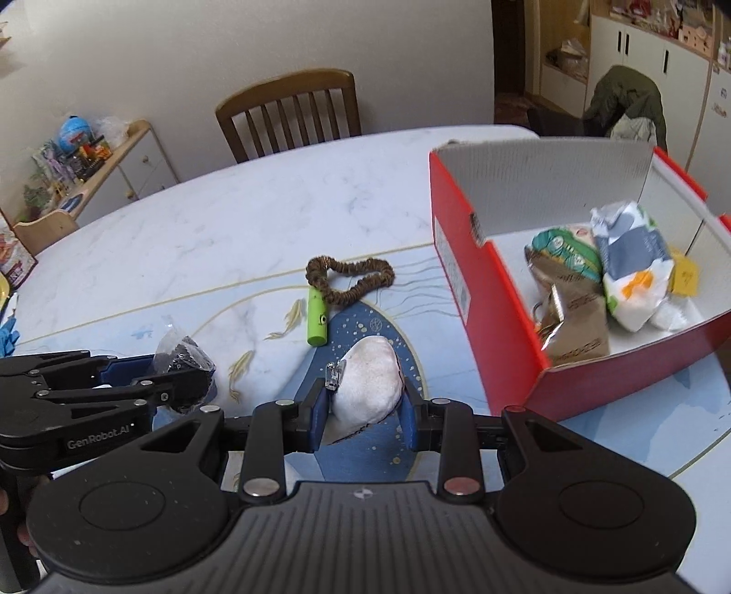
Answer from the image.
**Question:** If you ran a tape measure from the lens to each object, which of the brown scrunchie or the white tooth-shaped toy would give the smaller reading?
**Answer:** The white tooth-shaped toy.

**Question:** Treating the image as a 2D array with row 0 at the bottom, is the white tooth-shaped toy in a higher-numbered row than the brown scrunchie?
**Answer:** No.

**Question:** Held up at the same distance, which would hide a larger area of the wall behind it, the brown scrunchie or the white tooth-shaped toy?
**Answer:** The brown scrunchie.

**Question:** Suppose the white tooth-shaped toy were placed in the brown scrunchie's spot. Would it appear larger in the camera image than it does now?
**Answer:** No.

